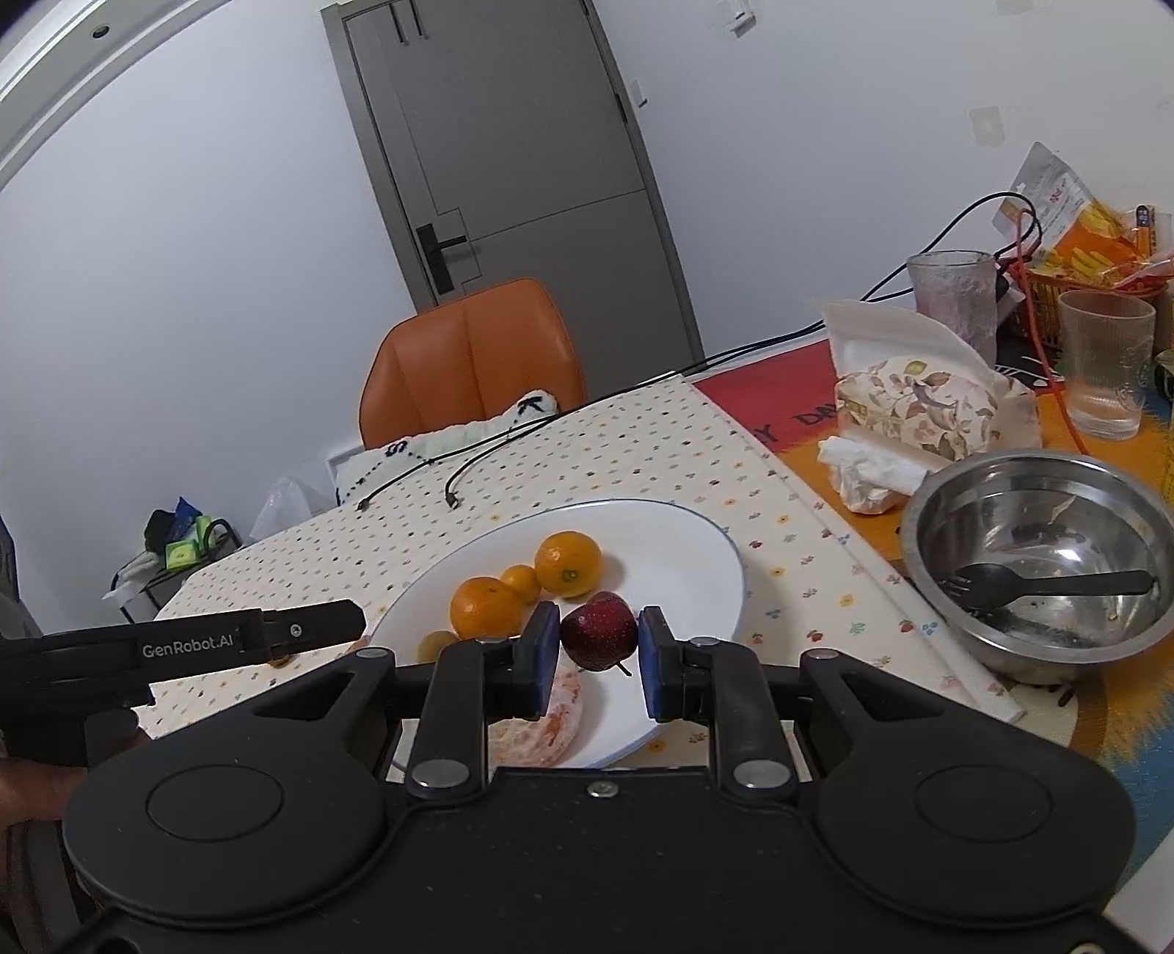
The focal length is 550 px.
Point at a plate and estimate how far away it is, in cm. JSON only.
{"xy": [660, 528], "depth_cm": 31.3}
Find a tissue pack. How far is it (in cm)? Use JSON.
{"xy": [916, 412], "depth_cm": 31.2}
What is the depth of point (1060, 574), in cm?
20.0
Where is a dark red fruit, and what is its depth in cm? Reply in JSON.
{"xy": [599, 630], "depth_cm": 13.0}
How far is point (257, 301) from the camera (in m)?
1.501
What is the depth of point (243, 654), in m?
0.150
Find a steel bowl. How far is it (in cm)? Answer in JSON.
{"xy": [954, 514], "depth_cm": 23.2}
